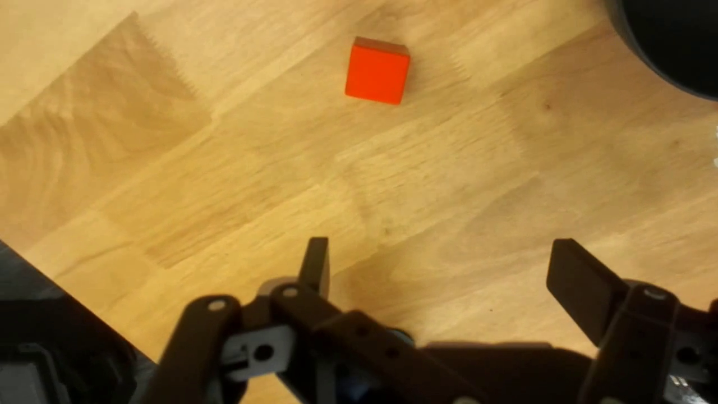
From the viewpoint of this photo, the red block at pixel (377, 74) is 23.3 cm away.
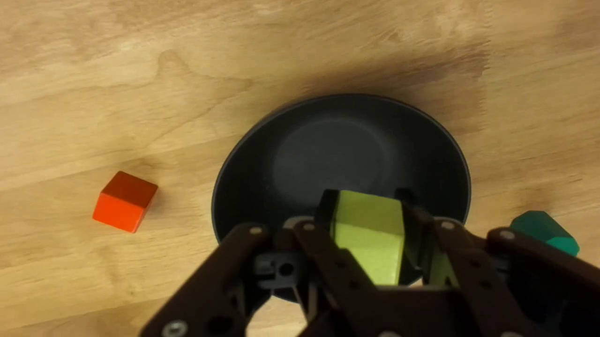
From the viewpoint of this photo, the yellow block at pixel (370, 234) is 14.0 cm away.
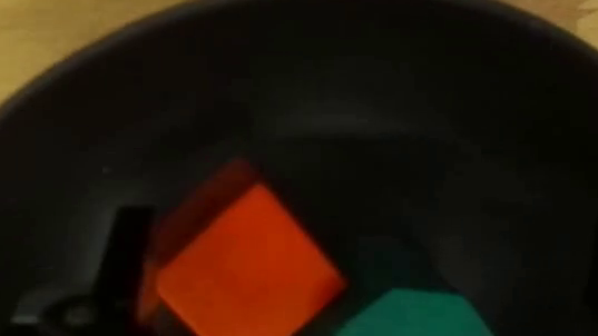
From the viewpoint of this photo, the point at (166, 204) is 19.0 cm away.
